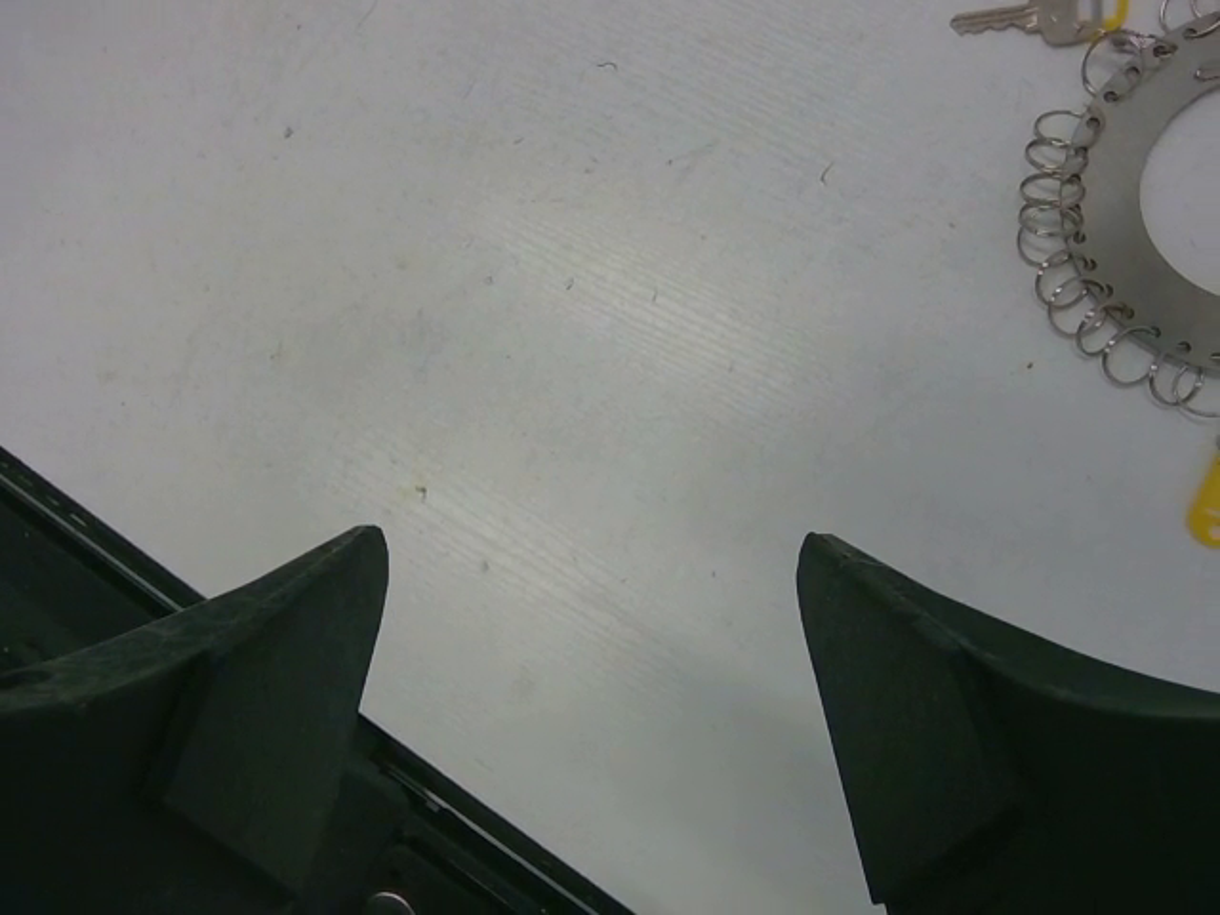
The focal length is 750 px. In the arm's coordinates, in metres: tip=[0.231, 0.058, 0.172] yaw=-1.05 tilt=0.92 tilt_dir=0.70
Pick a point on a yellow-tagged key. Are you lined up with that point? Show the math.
Yellow-tagged key: pixel (1205, 513)
Where the gripper would land, going straight down: (687, 511)
Offset right in the picture: about 0.194 m
Offset up in the picture: about 0.003 m
Picture right, in the arm's axes = (cos(yaw), sin(yaw)) = (cos(-1.05), sin(-1.05)) = (0.498, -0.867)
Picture up, in the arm's axes = (-sin(yaw), cos(yaw)) = (0.867, 0.498)
Move = offset right * picture right + offset up * picture up = 0.194 * (0.498, -0.867) + 0.003 * (0.867, 0.498) = (0.099, -0.167) m
New position = tip + move = (0.231, 0.058) + (0.099, -0.167) = (0.330, -0.109) m
Length of the move = sqrt(0.099^2 + (-0.167)^2) = 0.194 m
Lined up (within 0.02 m)? 0.194 >= 0.02, so no
